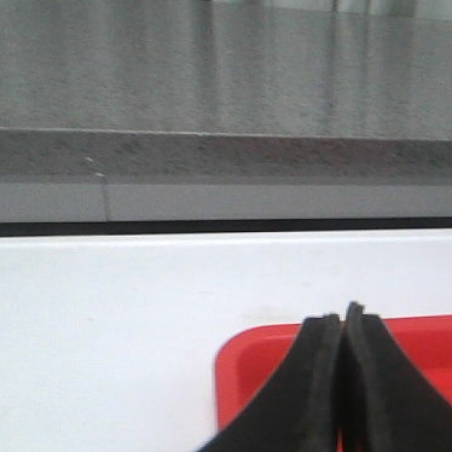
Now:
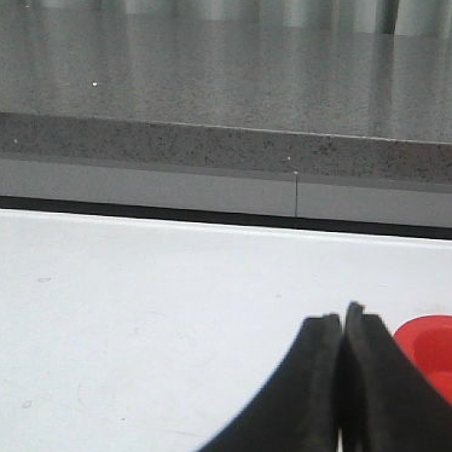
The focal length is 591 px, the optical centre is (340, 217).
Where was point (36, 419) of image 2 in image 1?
out of view
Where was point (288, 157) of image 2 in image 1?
[87, 158]
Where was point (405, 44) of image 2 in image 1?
[223, 13]
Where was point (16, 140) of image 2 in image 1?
out of view
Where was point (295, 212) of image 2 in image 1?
[106, 216]
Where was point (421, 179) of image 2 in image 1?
[241, 173]
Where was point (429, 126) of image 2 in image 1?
[246, 115]
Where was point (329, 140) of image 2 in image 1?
[134, 138]
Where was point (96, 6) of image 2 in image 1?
out of view
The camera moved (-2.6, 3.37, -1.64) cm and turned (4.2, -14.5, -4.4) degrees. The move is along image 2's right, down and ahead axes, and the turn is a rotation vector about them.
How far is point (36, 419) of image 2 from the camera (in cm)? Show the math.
Same point in image 1: out of view, so can't triangulate
Depth by eye ≈ 34.0 cm
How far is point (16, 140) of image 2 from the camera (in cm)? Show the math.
Same point in image 1: out of view, so can't triangulate
Depth by eye ≈ 54.2 cm
